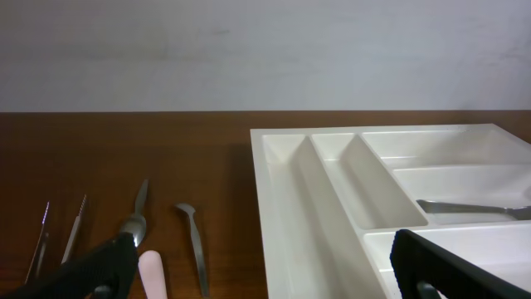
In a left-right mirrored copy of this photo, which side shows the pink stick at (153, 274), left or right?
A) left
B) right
B
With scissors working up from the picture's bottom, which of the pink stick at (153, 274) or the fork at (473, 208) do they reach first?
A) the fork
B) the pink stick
B
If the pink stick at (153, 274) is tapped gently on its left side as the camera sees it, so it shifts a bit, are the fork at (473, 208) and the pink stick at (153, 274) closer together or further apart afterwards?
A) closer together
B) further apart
A
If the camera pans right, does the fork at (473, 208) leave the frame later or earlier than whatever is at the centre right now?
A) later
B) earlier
A
